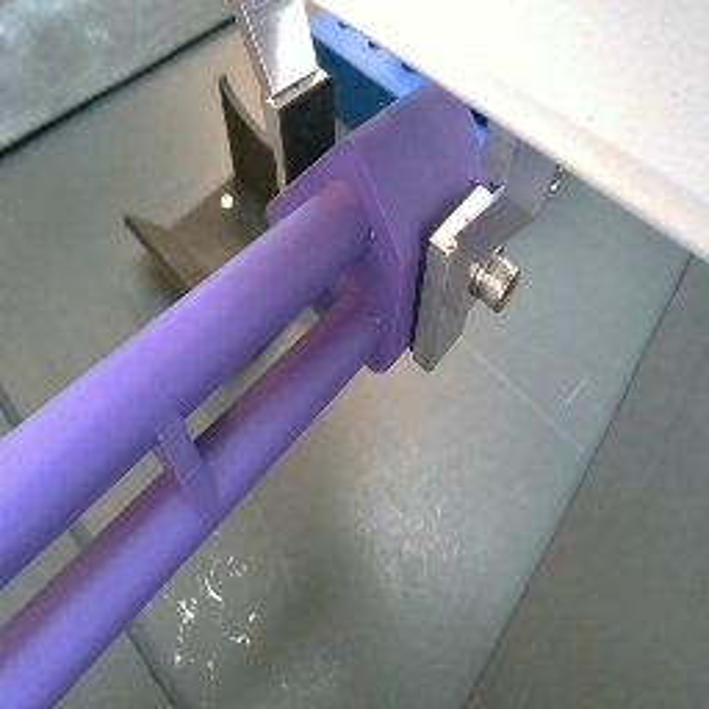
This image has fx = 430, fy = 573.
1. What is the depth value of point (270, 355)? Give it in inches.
About 12.3 in.
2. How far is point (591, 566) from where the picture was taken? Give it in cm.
It's about 22.9 cm away.
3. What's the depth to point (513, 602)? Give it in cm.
Close to 24.8 cm.
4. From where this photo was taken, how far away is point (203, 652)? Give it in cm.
Approximately 23.3 cm.
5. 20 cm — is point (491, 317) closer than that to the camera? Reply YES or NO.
NO.
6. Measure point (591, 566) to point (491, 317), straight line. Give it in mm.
Roughly 150 mm in a straight line.
